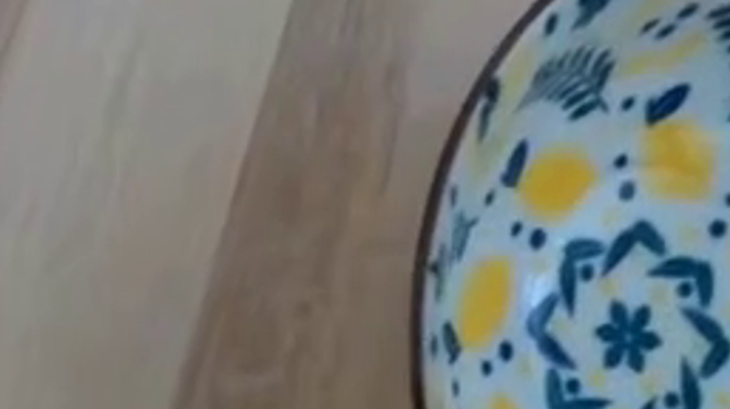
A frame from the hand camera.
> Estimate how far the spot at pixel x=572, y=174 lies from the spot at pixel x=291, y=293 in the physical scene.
~58mm
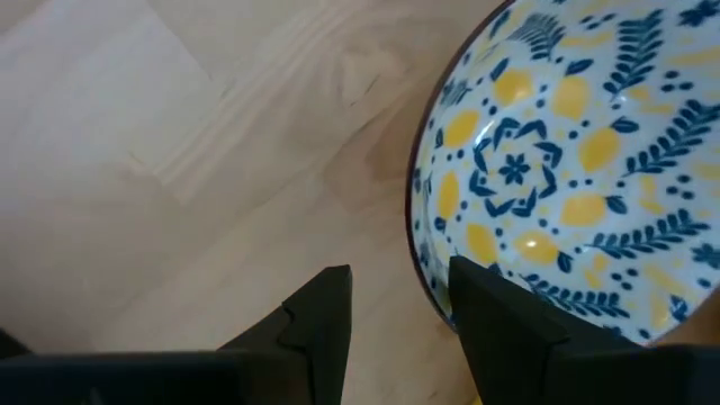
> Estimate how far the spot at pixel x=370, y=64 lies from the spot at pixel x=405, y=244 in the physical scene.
~76mm
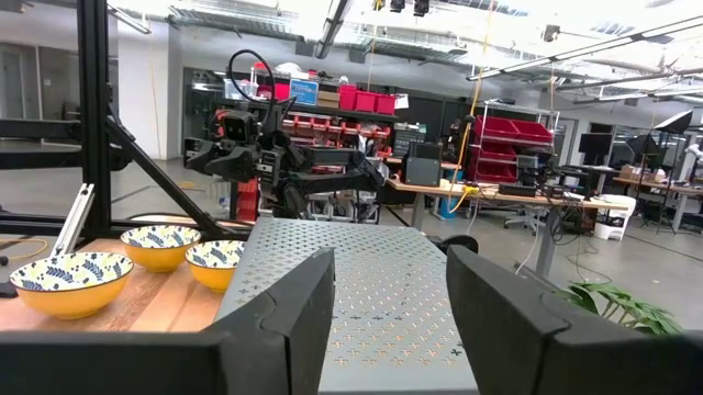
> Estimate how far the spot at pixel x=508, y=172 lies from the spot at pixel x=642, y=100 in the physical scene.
~3168mm
